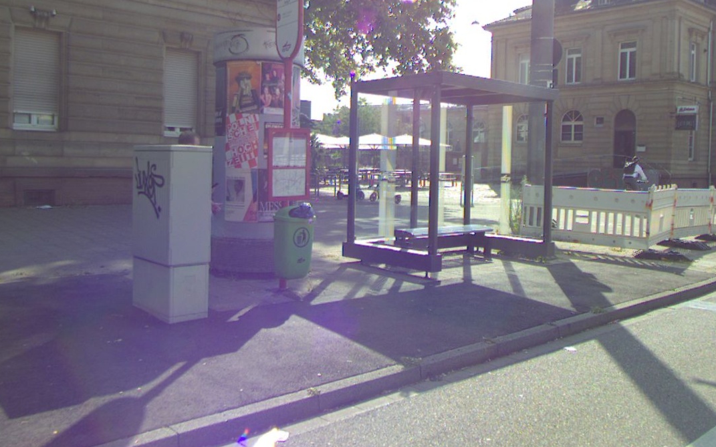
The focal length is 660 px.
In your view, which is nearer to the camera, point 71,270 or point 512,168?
point 71,270

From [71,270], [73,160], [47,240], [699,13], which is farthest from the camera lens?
[699,13]

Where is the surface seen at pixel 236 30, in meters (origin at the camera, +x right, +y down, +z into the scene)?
(-1.39, -2.12, 7.37)

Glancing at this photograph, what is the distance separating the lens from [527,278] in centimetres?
837

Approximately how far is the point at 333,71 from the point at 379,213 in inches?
836

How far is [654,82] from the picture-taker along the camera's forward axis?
37.3 m

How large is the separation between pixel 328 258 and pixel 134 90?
8.34 metres

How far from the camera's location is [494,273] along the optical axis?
28.1ft

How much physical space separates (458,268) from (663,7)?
34.1 m

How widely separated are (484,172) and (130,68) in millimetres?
34461

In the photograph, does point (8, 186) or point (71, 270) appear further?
point (8, 186)

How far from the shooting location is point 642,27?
3755cm

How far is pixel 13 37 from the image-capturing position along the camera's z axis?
13.4 meters

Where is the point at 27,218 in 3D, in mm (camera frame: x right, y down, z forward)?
(-5950, -79, 11615)

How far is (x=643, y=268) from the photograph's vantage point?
380 inches

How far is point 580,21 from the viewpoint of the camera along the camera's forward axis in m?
40.2

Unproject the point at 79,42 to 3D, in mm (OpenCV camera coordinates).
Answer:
(-6161, -3830, 14058)

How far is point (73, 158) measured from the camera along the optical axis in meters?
14.2

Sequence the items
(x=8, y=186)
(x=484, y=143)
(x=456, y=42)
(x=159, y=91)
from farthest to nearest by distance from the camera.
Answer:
(x=484, y=143) > (x=456, y=42) > (x=159, y=91) > (x=8, y=186)

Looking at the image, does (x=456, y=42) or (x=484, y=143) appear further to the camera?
(x=484, y=143)

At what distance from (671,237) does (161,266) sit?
10348mm

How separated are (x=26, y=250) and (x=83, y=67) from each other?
22.8ft

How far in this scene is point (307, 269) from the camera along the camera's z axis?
733cm
